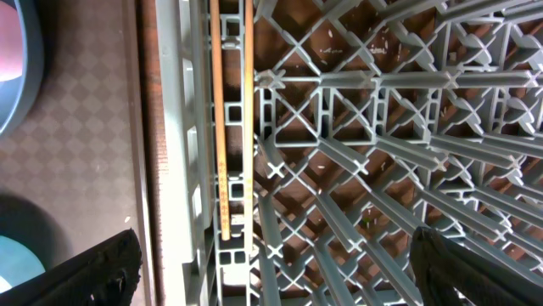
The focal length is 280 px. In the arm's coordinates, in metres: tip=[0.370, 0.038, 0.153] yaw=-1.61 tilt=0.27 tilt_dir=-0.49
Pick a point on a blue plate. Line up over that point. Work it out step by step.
Blue plate: at (19, 89)
Spot straight below the gripper: (250, 163)
Error right in the image ≈ -0.148 m
Error up in the image ≈ 0.057 m
Image right, in the arm's axes = (cos(yaw), sin(yaw)) = (cos(-1.61), sin(-1.61)) = (-0.039, -0.999)
Image up, in the arm's axes = (-sin(yaw), cos(yaw)) = (0.999, -0.039)
Move = error right × image right + error up × image up = -0.148 × (-0.039, -0.999) + 0.057 × (0.999, -0.039) = (0.063, 0.146) m
New position = tip + move = (0.370, 0.038) + (0.063, 0.146) = (0.433, 0.184) m
Distance to move = √(0.063² + 0.146²) = 0.159 m
Lined up to begin with (within 0.02 m)? 0.159 ≥ 0.02, so no
